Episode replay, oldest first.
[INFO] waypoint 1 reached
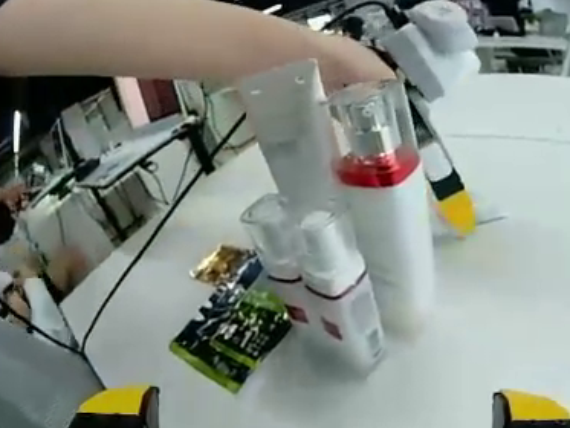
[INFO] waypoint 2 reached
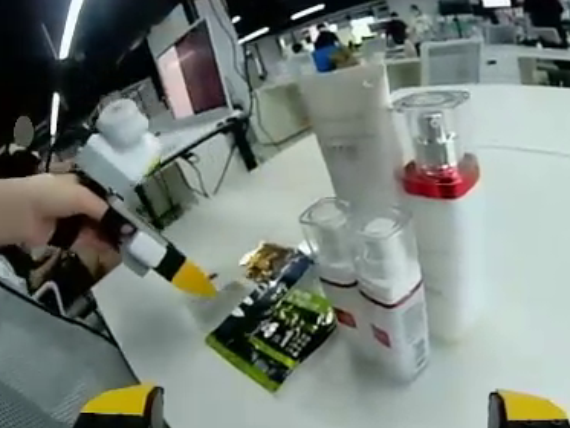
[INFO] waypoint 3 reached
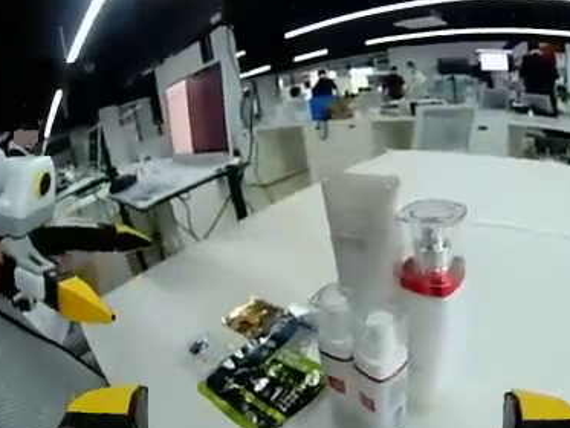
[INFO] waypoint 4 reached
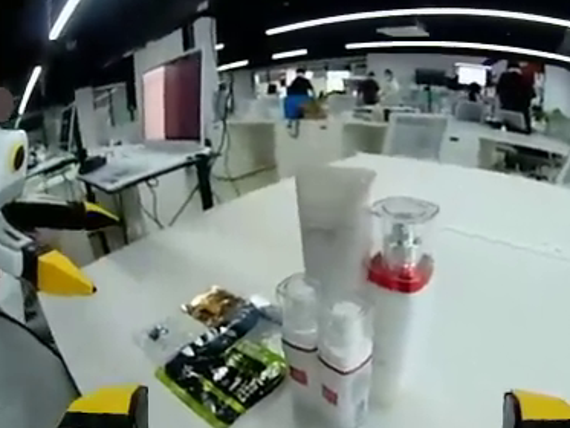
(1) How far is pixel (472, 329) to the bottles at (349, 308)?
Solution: Roughly 0.215 m
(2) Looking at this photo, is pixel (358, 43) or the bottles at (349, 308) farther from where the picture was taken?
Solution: Pixel (358, 43)
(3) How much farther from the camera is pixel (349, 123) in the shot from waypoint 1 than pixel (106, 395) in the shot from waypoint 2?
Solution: 0.070 m
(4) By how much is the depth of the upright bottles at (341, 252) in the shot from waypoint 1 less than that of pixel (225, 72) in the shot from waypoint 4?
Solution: 4.897 m
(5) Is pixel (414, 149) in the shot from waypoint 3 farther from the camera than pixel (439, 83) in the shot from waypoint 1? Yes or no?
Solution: Yes
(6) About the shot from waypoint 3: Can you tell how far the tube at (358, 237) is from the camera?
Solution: Roughly 0.205 m
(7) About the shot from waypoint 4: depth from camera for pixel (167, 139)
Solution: Roughly 0.809 m
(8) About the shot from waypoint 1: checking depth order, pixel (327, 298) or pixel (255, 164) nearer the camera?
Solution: Pixel (327, 298)
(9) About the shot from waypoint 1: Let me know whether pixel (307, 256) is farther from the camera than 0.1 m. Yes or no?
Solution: Yes
